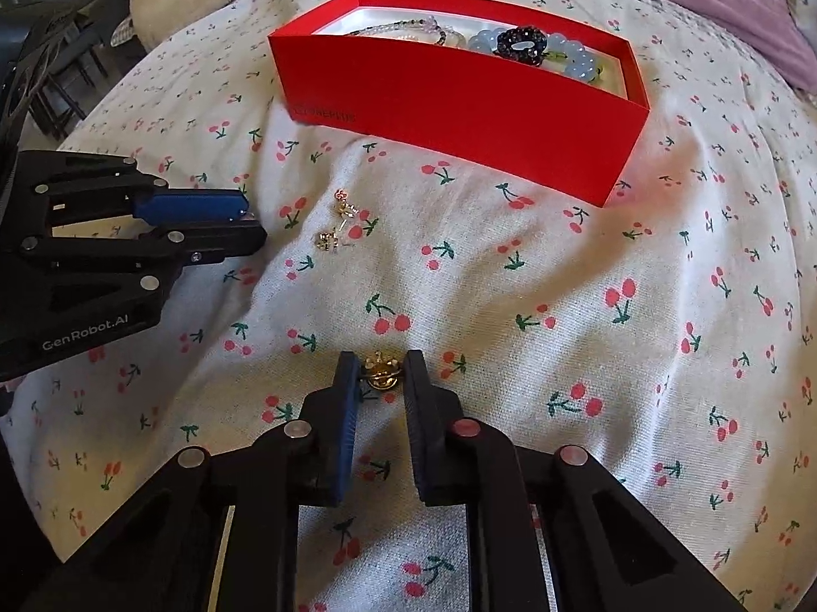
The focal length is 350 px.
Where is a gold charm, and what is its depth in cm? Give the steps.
Position in the image: (385, 371)
Endpoints: (374, 388), (388, 355)
Span in pixels = sqrt((388 - 374)**2 + (388 - 355)**2) = 36 px
Physical span ~ 1.2 cm
Depth = focal length * physical span / span in pixels = 350 * 1.2 / 36 = 11.7 cm
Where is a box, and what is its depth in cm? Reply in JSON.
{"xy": [546, 128], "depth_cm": 12.3}
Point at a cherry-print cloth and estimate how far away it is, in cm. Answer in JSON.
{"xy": [660, 330], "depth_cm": 9.8}
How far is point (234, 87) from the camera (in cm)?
21.6
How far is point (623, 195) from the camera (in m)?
0.138
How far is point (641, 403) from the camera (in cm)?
8.9
